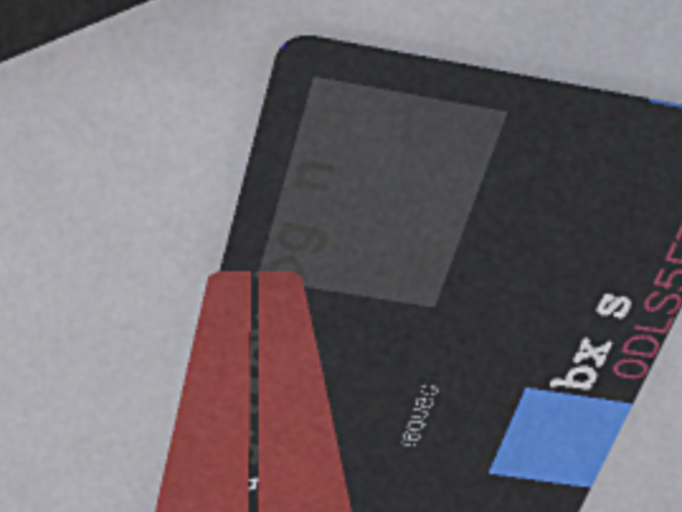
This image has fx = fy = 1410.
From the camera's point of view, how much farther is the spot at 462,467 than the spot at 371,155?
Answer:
Approx. 2.9 centimeters
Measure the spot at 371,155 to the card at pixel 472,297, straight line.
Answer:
Approx. 2.3 centimeters
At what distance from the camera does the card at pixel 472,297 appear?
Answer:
Approx. 16.5 centimeters
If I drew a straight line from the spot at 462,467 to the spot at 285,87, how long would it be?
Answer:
Approx. 6.0 centimeters
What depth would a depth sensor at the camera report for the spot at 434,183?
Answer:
Approx. 15.5 centimeters
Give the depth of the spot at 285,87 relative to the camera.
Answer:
Approx. 14.6 centimeters
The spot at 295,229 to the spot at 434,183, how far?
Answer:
Approx. 1.6 centimeters
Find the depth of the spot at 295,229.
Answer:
Approx. 15.7 centimeters
